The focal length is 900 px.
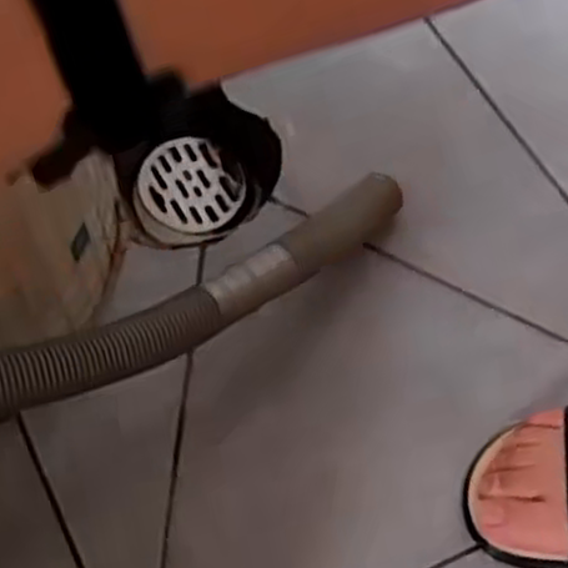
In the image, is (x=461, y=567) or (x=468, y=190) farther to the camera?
(x=468, y=190)

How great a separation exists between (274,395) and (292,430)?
27 millimetres

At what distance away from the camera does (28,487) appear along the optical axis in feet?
1.796

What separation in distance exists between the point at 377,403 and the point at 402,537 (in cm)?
9.3

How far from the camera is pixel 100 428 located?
0.556 meters

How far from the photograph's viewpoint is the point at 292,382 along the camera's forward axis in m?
0.596

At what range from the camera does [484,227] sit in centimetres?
65.6

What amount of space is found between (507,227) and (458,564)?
0.806ft

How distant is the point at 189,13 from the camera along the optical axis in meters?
0.245

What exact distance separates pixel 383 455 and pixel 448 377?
0.234 ft

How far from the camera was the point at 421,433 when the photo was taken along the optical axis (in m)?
0.580

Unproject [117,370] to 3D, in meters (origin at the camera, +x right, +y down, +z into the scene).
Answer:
(-0.090, 0.047, 0.476)

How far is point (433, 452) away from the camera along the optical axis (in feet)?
1.877

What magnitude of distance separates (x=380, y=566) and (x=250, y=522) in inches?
3.22

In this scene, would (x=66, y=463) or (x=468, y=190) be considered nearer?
(x=66, y=463)

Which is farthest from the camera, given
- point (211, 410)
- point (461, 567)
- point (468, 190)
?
point (468, 190)

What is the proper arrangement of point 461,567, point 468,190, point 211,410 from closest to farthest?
1. point 461,567
2. point 211,410
3. point 468,190

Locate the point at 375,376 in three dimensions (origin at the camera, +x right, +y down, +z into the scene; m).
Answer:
(0.060, 0.062, 0.603)

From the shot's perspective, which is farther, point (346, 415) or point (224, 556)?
point (346, 415)

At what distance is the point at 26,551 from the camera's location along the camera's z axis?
532mm

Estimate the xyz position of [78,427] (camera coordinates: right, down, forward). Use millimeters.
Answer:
(-130, 91, 553)

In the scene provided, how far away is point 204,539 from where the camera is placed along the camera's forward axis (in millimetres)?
533

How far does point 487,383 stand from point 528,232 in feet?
0.389
